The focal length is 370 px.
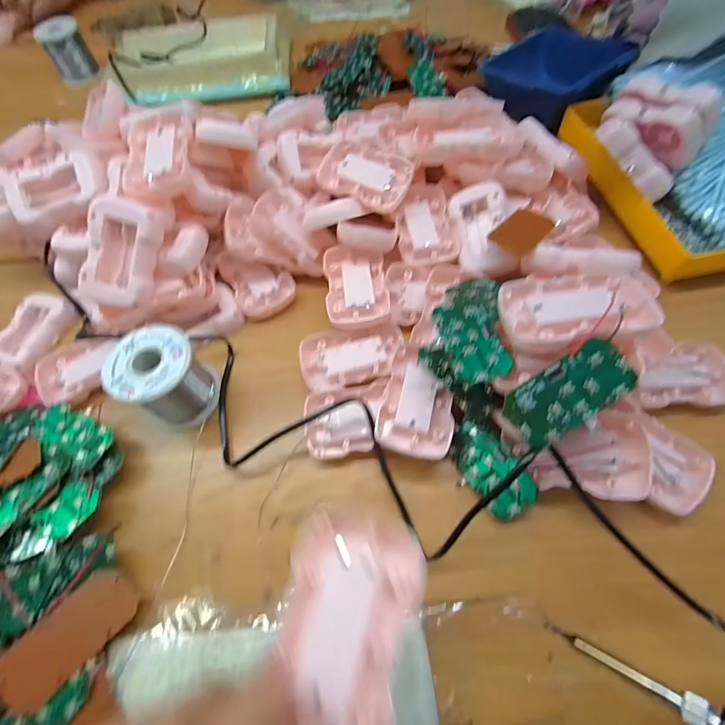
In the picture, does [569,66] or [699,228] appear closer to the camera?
[699,228]

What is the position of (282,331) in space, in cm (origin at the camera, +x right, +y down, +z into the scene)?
(-7.6, -3.0, 35.6)

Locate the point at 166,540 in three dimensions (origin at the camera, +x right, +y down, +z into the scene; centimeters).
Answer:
(-14.2, 12.9, 27.1)

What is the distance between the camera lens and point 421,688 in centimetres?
22.0

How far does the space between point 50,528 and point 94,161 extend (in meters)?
0.301

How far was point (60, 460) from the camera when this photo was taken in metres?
0.278

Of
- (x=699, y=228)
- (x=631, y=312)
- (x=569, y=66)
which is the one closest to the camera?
(x=631, y=312)

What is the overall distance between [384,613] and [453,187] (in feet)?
1.240

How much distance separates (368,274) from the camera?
343 millimetres

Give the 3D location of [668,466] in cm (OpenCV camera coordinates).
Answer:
(21.3, 7.2, 26.0)

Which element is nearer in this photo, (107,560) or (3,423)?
(107,560)

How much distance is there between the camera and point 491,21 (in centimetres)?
62.5

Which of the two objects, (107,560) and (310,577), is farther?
(107,560)

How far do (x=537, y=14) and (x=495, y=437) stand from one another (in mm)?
736

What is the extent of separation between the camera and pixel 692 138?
1.079 feet

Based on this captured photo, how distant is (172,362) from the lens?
0.272 metres

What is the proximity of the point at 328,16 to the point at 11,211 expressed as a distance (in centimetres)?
62.7

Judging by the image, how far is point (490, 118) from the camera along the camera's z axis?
35.6 cm

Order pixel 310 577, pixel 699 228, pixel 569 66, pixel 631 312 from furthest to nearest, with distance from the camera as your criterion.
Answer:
pixel 569 66 > pixel 699 228 > pixel 631 312 > pixel 310 577

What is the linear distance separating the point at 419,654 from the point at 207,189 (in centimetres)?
39.2

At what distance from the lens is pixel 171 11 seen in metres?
0.612

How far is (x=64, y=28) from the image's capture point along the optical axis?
0.558m

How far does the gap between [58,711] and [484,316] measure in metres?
0.356
